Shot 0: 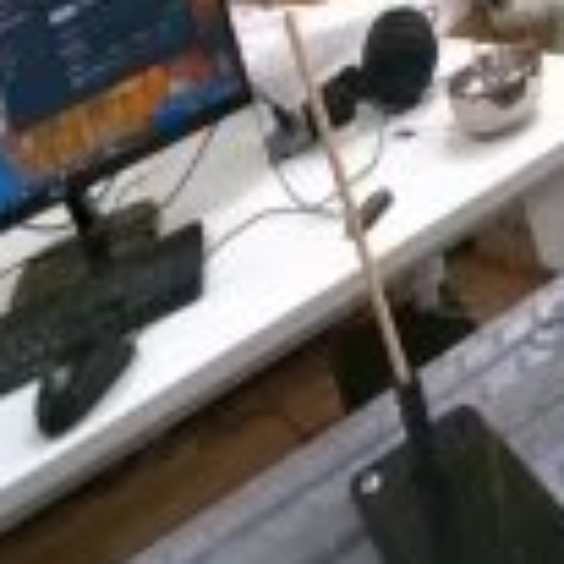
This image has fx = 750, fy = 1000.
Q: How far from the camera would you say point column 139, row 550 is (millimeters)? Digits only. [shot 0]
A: 1916
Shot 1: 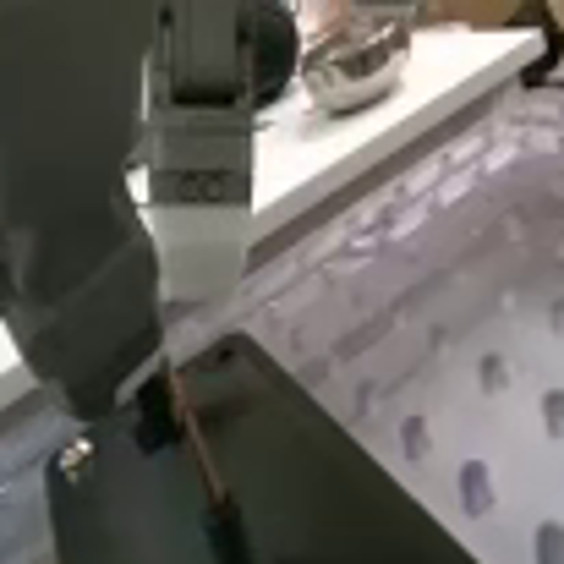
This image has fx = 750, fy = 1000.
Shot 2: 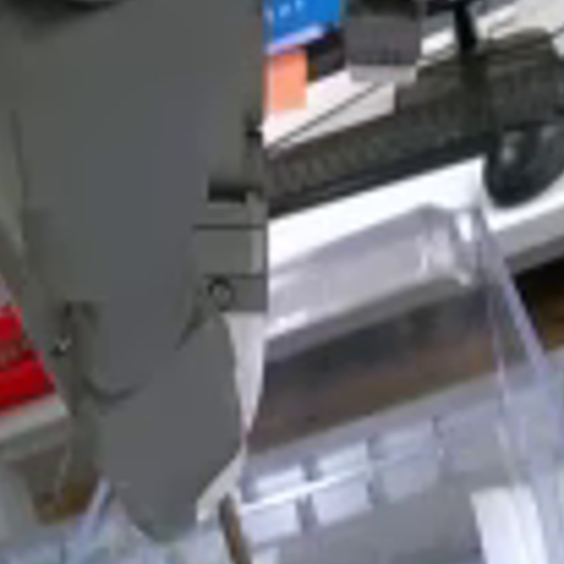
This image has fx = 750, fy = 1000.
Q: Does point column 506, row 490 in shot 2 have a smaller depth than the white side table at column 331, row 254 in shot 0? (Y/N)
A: Y
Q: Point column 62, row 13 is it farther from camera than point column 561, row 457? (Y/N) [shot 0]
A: Y
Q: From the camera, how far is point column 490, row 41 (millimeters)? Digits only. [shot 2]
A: 987
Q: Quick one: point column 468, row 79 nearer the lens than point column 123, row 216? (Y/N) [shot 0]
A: Y
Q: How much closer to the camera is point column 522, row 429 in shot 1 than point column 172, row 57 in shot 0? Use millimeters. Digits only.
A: 821
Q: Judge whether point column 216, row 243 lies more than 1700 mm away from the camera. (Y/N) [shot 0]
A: N
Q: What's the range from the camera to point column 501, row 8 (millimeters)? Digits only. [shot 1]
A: 3074
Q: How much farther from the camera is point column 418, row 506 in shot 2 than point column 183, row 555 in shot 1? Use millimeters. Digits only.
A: 71
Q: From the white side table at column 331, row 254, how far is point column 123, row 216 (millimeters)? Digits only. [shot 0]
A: 432
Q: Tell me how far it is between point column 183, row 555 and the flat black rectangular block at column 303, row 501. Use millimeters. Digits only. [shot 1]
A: 28
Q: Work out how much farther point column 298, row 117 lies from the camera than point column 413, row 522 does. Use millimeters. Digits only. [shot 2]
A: 857
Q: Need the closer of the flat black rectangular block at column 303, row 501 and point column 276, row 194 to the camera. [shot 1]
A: flat black rectangular block at column 303, row 501
